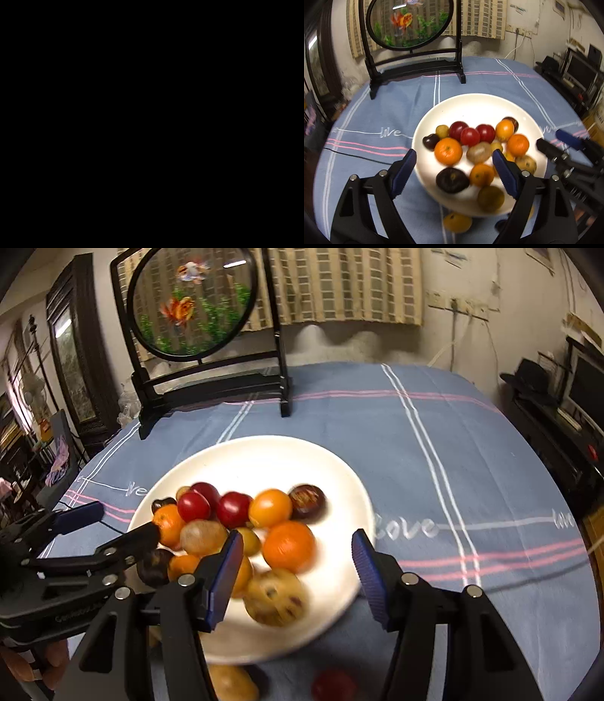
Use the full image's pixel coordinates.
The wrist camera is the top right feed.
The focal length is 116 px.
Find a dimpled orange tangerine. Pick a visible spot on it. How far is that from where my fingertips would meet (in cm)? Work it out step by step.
Where the fingertips would meet: pixel (453, 149), depth ≈ 13.1 cm
Dimpled orange tangerine: pixel (448, 151), depth ≈ 16.6 cm
Forward = object depth − fingertip depth = 16.6 − 13.1 = 3.5 cm
Right of the fingertips ≈ -0.8 cm
Down from the fingertips ≈ 1.3 cm
Total distance = √(forward² + right² + down²) = √(3.5² + (-0.8)² + 1.3²) = 3.8 cm
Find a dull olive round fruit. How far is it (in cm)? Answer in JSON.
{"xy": [491, 199], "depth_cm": 11.0}
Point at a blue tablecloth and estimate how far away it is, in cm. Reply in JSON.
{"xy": [388, 105], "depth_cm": 29.9}
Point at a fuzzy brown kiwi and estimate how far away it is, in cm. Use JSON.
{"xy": [478, 152], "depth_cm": 15.9}
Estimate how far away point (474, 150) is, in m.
0.162
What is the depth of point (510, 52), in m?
0.902
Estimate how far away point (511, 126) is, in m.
0.189
